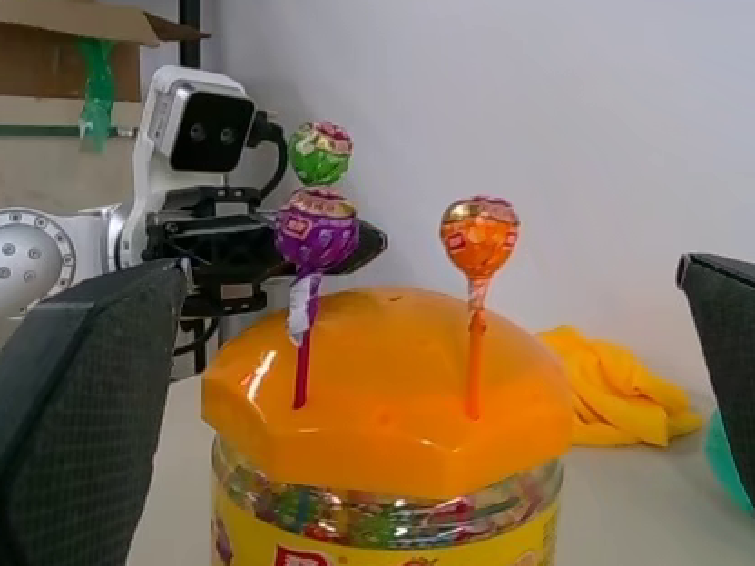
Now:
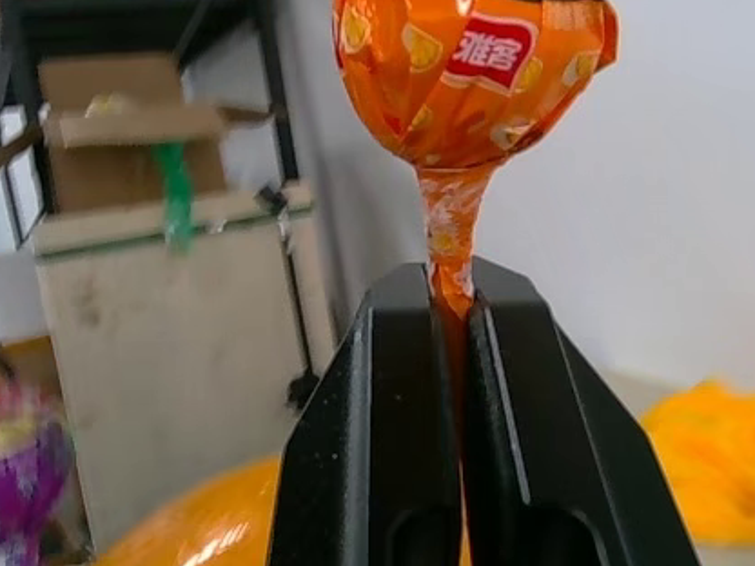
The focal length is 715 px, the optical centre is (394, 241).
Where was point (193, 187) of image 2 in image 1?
[115, 89]
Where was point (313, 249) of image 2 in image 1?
hidden
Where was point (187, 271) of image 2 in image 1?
[92, 169]
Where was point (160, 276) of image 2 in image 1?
[64, 169]
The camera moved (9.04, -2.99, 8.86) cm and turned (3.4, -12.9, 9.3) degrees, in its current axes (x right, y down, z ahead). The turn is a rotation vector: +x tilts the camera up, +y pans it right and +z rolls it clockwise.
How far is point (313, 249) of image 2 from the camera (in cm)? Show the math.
Match in image 1: hidden, so can't triangulate
Depth ≈ 105.9 cm
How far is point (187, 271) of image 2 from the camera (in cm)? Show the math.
Match in image 1: (92, 169)
Lens distortion: small
With the camera's turn undone = (92, 169) rotated by (-3.4, 12.9, -9.3) degrees = (264, 249)
Parallax in x = 264 - 187 = 77 px
Pixels from centre = 264 - 394 = -130 px
Depth = (focal length · move right - pixels from centre · move ahead) / parallax = (715 · 9.04 - (-130) · 8.86) / 77 = (6463.6 - (-1151.8)) / 77 = 7615.4 / 77 = 98.9 cm
